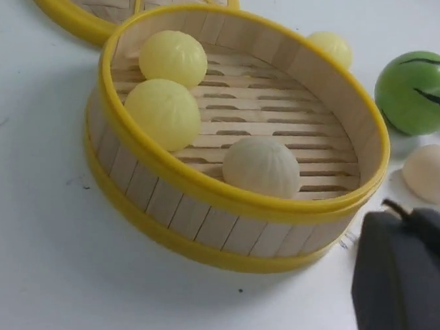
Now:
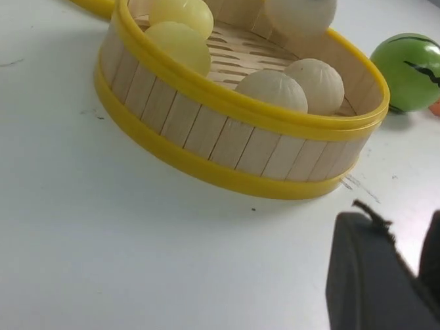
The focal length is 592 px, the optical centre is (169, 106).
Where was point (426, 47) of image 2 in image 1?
[437, 69]
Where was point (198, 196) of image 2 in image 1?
[183, 279]
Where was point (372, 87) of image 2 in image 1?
[372, 136]
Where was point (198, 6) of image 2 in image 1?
[189, 48]
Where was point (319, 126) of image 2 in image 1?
[307, 212]
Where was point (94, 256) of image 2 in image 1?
out of view
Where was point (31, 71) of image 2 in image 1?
[15, 135]
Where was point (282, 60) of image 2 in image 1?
[283, 91]
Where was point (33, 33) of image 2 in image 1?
[20, 80]
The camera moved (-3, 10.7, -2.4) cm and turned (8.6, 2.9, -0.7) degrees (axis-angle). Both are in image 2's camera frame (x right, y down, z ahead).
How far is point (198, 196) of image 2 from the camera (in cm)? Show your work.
In image 1: (183, 279)
Lens distortion: small
With the camera's turn undone = (183, 279) rotated by (-8.6, -2.9, 0.7) degrees = (150, 381)
Parallax in y = 381 - 196 = 185 px
Pixels from centre = 381 - 106 = 275 px
Depth = (focal length * move down - pixels from centre * move ahead) / parallax = (592 * 10.7 - 275 * (-2.4)) / 185 = (6334.4 - (-660)) / 185 = 6994.4 / 185 = 37.8 cm
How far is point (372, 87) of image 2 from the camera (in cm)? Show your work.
In image 1: (372, 136)
Lens distortion: small
With the camera's turn undone = (372, 136) rotated by (-8.6, -2.9, 0.7) degrees = (342, 228)
Parallax in y = 228 - 87 = 141 px
Pixels from centre = 228 - 106 = 122 px
Depth = (focal length * move down - pixels from centre * move ahead) / parallax = (592 * 10.7 - 122 * (-2.4)) / 141 = (6334.4 - (-292.8)) / 141 = 6627.2 / 141 = 47.0 cm
